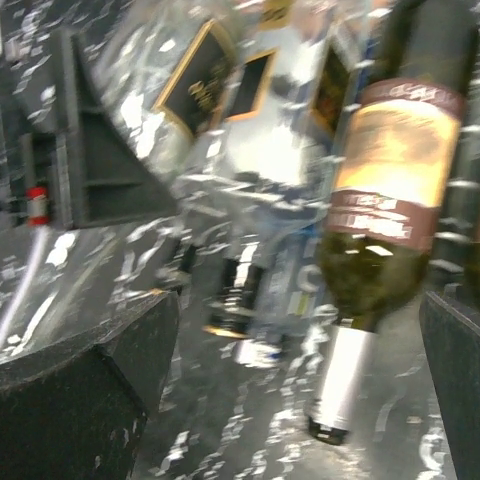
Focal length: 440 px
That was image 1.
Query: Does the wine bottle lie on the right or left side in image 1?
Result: right
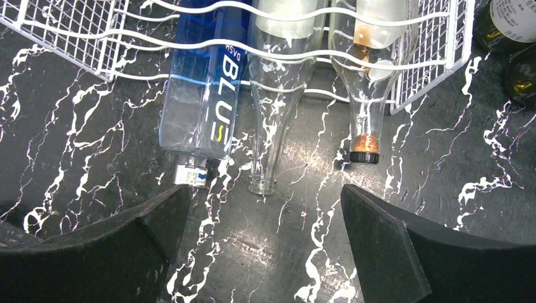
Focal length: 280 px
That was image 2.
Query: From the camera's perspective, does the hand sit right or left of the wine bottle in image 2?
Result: left
